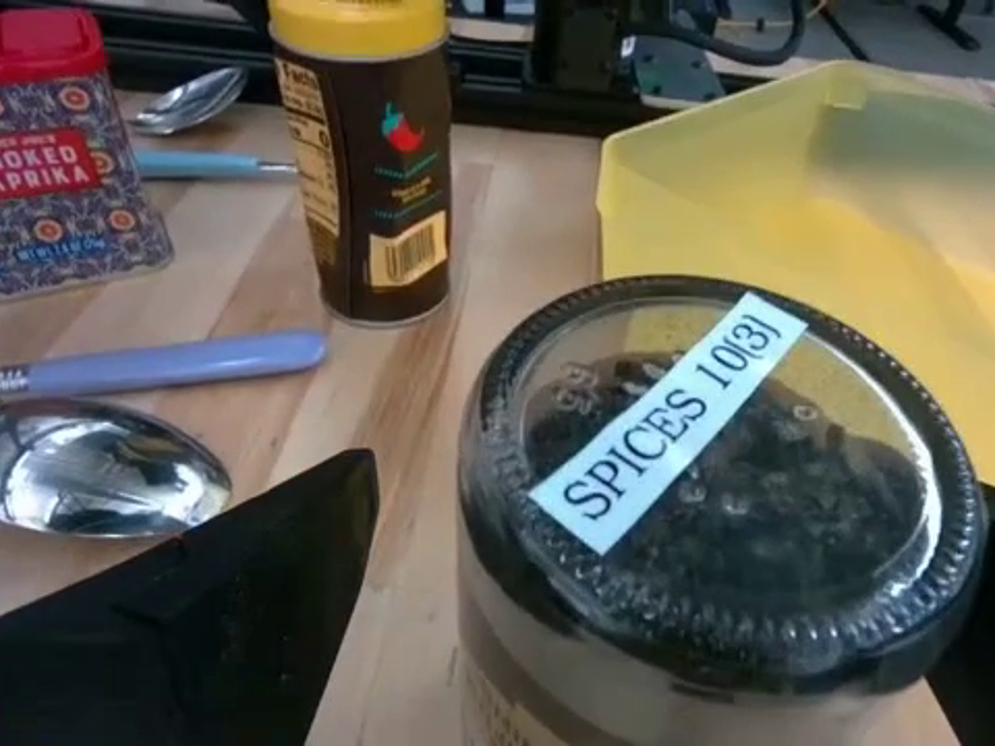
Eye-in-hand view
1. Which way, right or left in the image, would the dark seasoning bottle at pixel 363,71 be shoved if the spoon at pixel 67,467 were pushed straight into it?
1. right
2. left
1
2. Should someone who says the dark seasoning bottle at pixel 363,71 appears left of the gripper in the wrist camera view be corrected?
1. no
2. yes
1
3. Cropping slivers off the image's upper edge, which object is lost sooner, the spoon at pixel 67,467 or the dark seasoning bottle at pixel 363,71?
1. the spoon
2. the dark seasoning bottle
2
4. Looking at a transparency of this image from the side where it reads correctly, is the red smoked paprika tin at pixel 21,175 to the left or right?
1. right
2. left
2
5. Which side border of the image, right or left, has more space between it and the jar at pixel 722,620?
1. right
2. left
2
